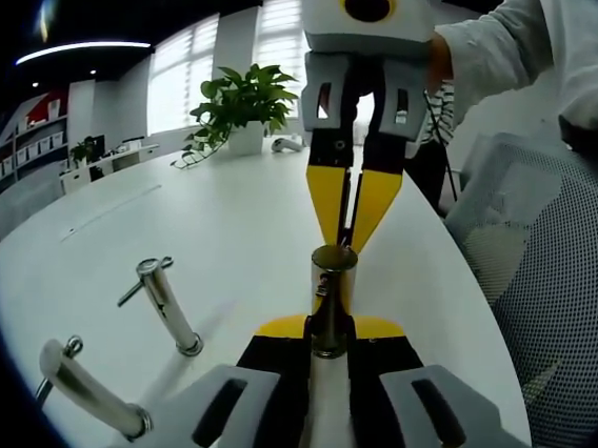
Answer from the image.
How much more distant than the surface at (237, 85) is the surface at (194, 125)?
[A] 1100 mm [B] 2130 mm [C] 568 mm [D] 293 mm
B
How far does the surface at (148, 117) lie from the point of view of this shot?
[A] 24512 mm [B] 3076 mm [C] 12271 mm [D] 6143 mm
B
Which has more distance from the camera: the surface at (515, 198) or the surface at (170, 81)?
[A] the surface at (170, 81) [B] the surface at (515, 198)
A
